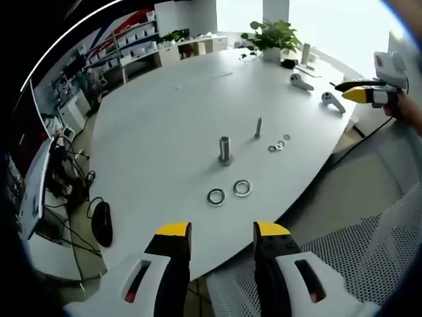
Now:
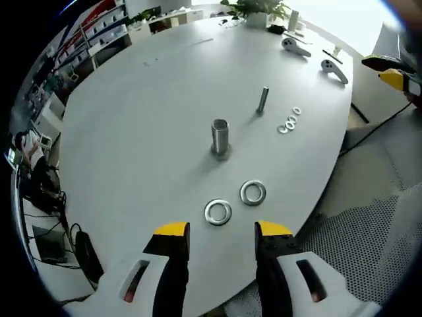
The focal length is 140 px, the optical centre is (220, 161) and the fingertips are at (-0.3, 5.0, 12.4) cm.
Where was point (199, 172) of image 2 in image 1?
[206, 172]
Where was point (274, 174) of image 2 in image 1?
[260, 178]
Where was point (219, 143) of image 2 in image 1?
[224, 153]
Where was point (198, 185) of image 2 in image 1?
[204, 182]
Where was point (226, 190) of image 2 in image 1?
[224, 185]
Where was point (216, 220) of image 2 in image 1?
[214, 203]
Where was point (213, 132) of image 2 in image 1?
[220, 145]
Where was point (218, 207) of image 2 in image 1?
[216, 195]
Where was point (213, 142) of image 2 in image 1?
[220, 152]
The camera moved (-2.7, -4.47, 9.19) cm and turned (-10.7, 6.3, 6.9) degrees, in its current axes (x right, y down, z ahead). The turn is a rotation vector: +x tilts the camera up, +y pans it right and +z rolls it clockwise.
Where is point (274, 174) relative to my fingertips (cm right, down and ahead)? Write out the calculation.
Same point in image 1: (260, 178)
Lens distortion: small
Without the rotation = (260, 178) rotated by (10.7, -6.3, -6.9) degrees = (244, 148)
Shift in x = 244 - 274 = -30 px
Pixels from centre = 244 - 220 = 24 px
Depth = (focal length * move right - pixels from centre * move ahead) / shift = (140 * (-2.7) - 24 * 9.19) / (-30) = (-378 - 220.56) / (-30) = -598.56 / (-30) = 20.0 cm
Right of the camera ~ 8.1 cm
Down from the camera ~ 2.0 cm
Offset = (right, down, depth) - fingertips = (8.1, 2.0, 20.0) - (-0.3, 5.0, 12.4) = (8.4, -3.0, 7.6) cm
Would closing now pinch that exact spot? no
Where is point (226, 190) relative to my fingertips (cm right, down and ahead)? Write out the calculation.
Same point in image 1: (224, 185)
Lens distortion: small
Without the rotation = (224, 185) rotated by (10.7, -6.3, -6.9) degrees = (210, 159)
Shift in y = 159 - 190 = -31 px
Pixels from centre = 159 - 161 = -2 px
Depth = (focal length * move down - pixels from centre * move ahead) / shift = (140 * (-4.47) - (-2) * 9.19) / (-31) = (-625.8 - (-18.38)) / (-31) = -607.42 / (-31) = 19.6 cm
Right of the camera = (x - centre x) * depth / focal length = (226 - 220) * 19.6 / 140 = 0.8 cm
Down from the camera = (y - centre y) * depth / focal length = (190 - 161) * 19.6 / 140 = 4.1 cm
Offset = (right, down, depth) - fingertips = (0.8, 4.1, 19.6) - (-0.3, 5.0, 12.4) = (1.1, -0.9, 7.2) cm
Would closing now pinch that exact spot? no
